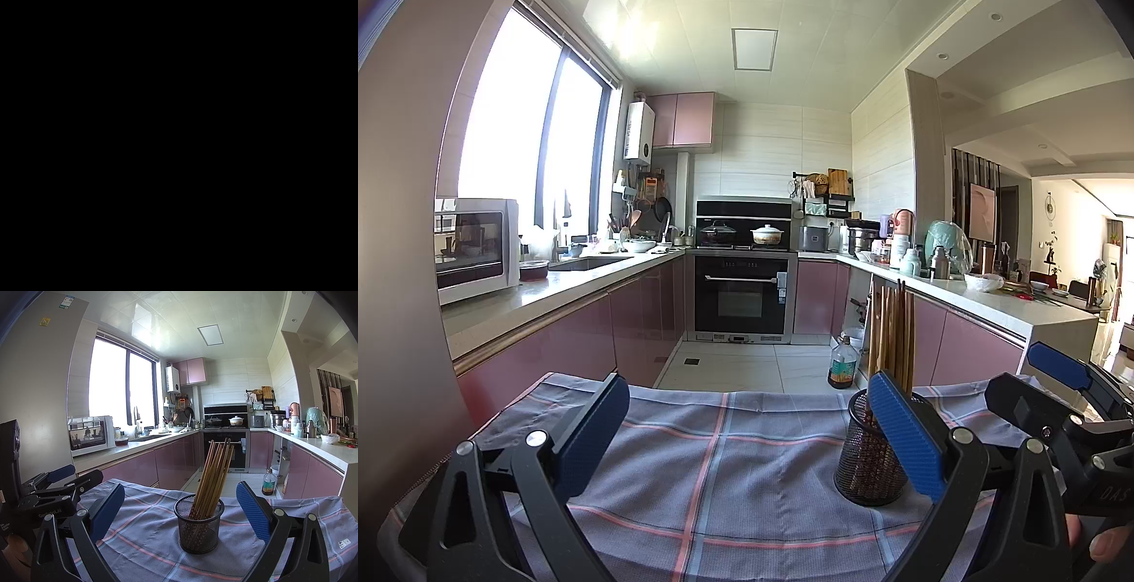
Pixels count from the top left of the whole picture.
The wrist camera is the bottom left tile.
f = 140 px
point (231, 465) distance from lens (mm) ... 2309
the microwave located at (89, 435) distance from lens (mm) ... 784
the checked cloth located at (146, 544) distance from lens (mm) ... 233
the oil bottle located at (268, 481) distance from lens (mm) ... 1411
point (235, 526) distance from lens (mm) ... 261
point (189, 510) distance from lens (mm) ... 266
